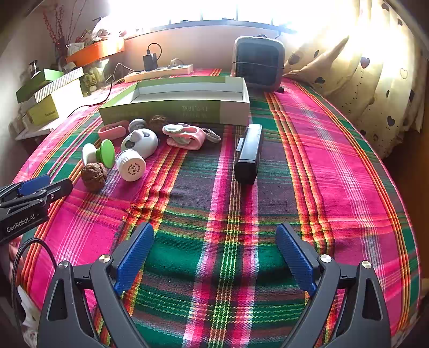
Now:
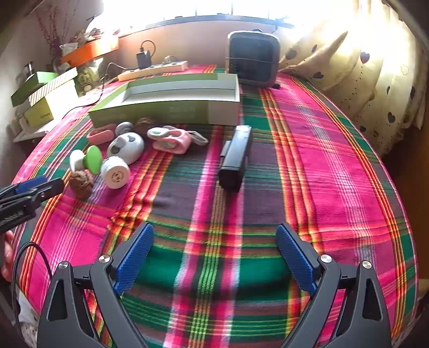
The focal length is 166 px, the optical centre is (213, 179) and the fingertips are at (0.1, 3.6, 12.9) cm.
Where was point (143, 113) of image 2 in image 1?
[155, 111]
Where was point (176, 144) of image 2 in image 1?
[191, 140]
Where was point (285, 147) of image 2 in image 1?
[293, 146]
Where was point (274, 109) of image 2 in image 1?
[280, 111]
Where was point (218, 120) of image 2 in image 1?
[229, 119]
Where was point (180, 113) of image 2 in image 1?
[193, 112]
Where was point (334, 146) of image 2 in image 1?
[337, 146]
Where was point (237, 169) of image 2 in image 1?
[254, 162]
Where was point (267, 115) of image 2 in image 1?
[273, 116]
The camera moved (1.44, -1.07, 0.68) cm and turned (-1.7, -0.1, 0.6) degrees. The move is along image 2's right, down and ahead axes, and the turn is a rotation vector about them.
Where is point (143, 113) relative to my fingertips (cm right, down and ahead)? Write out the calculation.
In image 1: (155, 111)
Lens distortion: too large to triangulate
Estimated depth ≈ 19.9 cm
Right of the camera ≈ -9.6 cm
Down from the camera ≈ -9.1 cm
From the fingertips = (right, down, depth) − fingertips = (-9.6, -9.1, 19.9) − (0.1, 3.6, 12.9) = (-9.7, -12.7, 7.0) cm
Between the fingers? no
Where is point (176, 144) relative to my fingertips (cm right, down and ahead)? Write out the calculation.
In image 1: (191, 140)
Lens distortion: small
With the camera's turn undone = (191, 140) rotated by (1.7, 0.1, -0.6) degrees = (191, 135)
Parallax in x = 191 − 176 = 15 px
Pixels from centre = 191 − 213 = -22 px
Depth = (focal length × move right − pixels from centre × move ahead) / parallax = (166 × 1.44 − (-22) × 0.68) / 15 = (239.04 − (-14.96)) / 15 = 254 / 15 = 16.9 cm
Right of the camera ≈ -3.9 cm
Down from the camera ≈ -3.8 cm
From the fingertips = (right, down, depth) − fingertips = (-3.9, -3.8, 16.9) − (0.1, 3.6, 12.9) = (-4.0, -7.4, 4.0) cm
Between the fingers? no
